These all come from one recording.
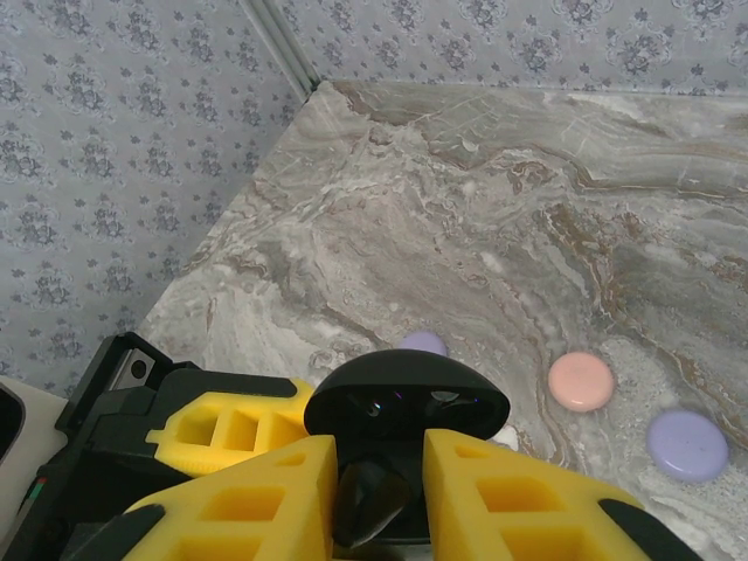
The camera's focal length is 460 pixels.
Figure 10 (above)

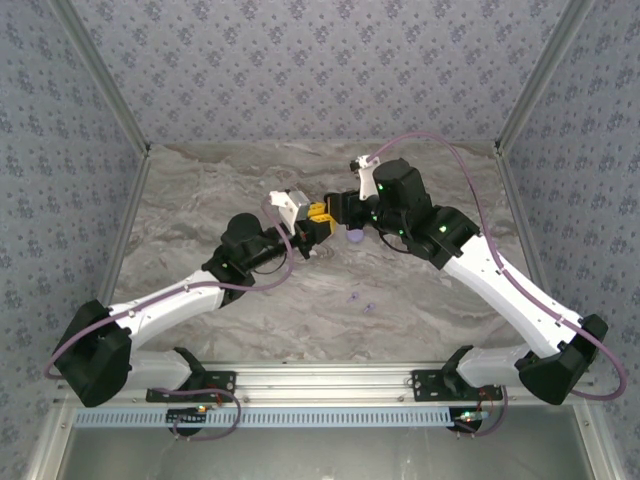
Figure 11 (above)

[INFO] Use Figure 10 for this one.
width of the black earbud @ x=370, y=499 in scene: 1.5 centimetres
